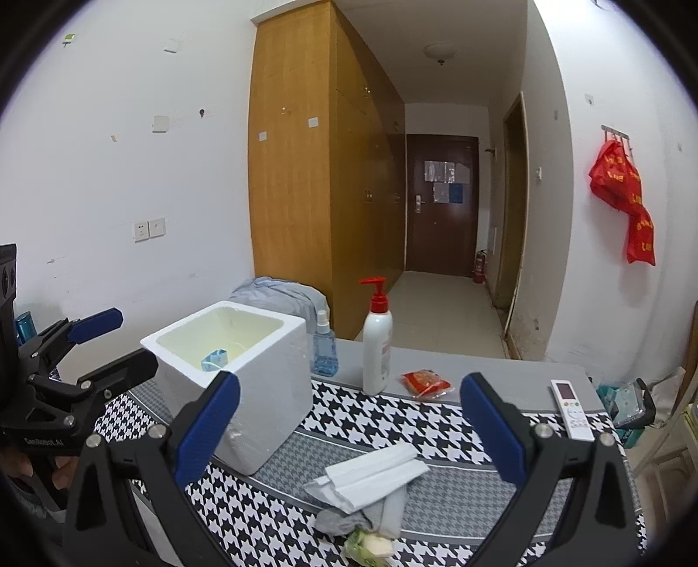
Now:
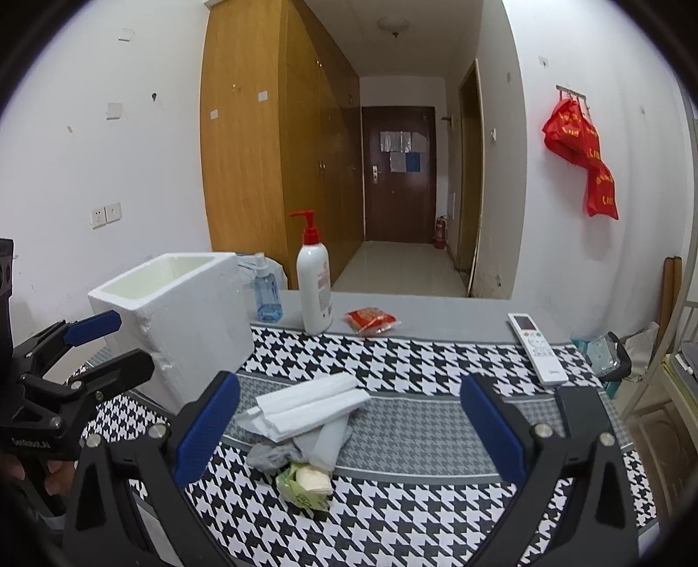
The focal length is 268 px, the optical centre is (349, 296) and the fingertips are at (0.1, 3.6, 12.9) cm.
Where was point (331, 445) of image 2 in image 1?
[395, 516]
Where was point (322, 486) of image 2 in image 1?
[386, 551]
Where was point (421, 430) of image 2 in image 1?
[468, 497]
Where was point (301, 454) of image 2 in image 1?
[371, 525]
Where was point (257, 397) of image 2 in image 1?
[325, 467]
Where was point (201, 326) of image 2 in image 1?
[269, 393]
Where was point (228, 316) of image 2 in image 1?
[294, 380]
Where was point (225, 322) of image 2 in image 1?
[291, 385]
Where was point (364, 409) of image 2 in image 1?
[420, 477]
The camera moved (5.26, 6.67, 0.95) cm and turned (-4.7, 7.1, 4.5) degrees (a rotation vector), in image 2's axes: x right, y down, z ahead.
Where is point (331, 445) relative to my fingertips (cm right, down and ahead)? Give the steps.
In image 1: (395, 516)
Lens distortion: too large to triangulate
Estimated depth ≈ 20.8 cm
Right of the camera ≈ -1.6 cm
Down from the camera ≈ 13.0 cm
Offset = (right, down, depth) - fingertips = (-1.6, 13.0, 20.8) - (0.1, 3.6, 12.9) = (-1.7, 9.4, 7.9) cm
Between the fingers? no
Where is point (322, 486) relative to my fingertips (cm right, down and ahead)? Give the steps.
In image 1: (386, 551)
Lens distortion: too large to triangulate
Estimated depth ≈ 16.9 cm
Right of the camera ≈ -2.1 cm
Down from the camera ≈ 14.8 cm
Offset = (right, down, depth) - fingertips = (-2.1, 14.8, 16.9) - (0.1, 3.6, 12.9) = (-2.2, 11.2, 4.0) cm
Between the fingers? no
